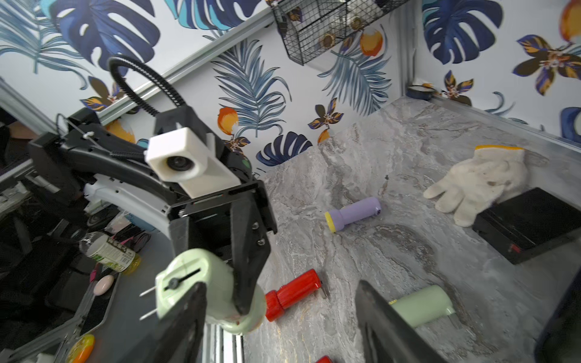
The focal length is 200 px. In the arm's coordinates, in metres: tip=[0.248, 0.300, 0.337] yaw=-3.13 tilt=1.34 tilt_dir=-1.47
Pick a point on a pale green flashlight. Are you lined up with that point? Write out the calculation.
Pale green flashlight: at (210, 276)
Where the gripper would land if it went straight down: below the image
Offset right in the image ≈ -0.048 m
Offset up in the image ≈ 0.017 m
Image right, in the arm's axes = (cos(yaw), sin(yaw)) = (cos(-3.13), sin(-3.13)) = (-1.000, -0.012)
Image up, in the arm's axes = (-sin(yaw), cos(yaw)) = (0.012, -1.000)
Move = offset right × image right + offset up × image up = -0.048 × (-1.000, -0.012) + 0.017 × (0.012, -1.000) = (0.048, -0.016) m
Target = tip + move = (0.248, 0.300) + (0.048, -0.016) = (0.296, 0.284) m
Distance to move = √(0.048² + (-0.016)²) = 0.051 m
Lined up (within 0.02 m)? 0.051 ≥ 0.02, so no
